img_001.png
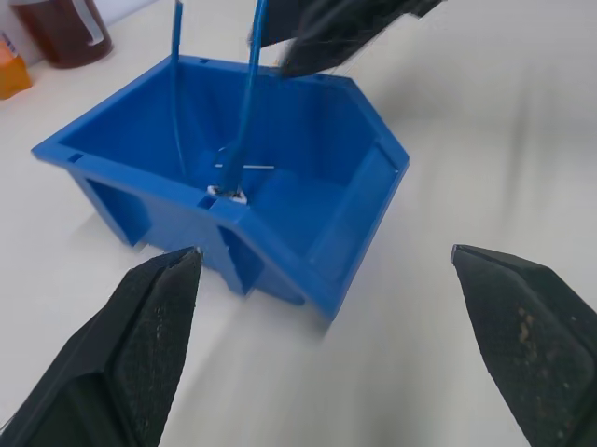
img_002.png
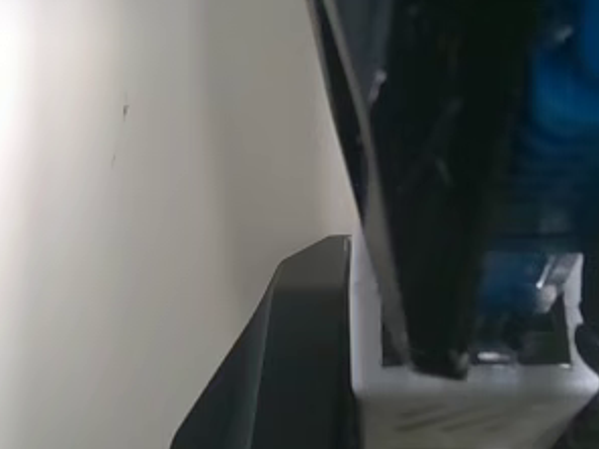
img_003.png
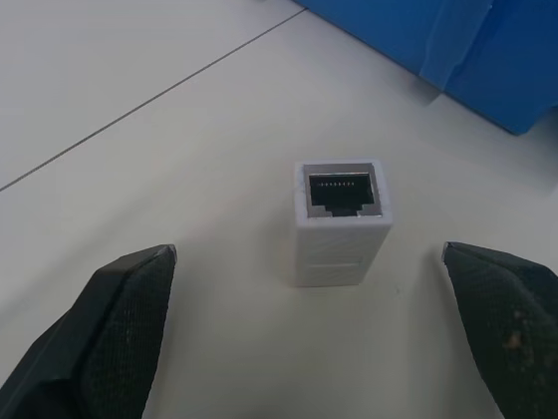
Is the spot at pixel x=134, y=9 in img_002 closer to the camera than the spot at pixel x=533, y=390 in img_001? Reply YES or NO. NO
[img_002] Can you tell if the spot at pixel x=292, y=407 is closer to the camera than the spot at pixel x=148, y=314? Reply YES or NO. YES
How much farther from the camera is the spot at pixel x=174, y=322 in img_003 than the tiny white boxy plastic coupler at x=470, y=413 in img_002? 3.1 cm
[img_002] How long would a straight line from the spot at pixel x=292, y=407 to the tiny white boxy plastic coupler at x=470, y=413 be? 1.6 cm
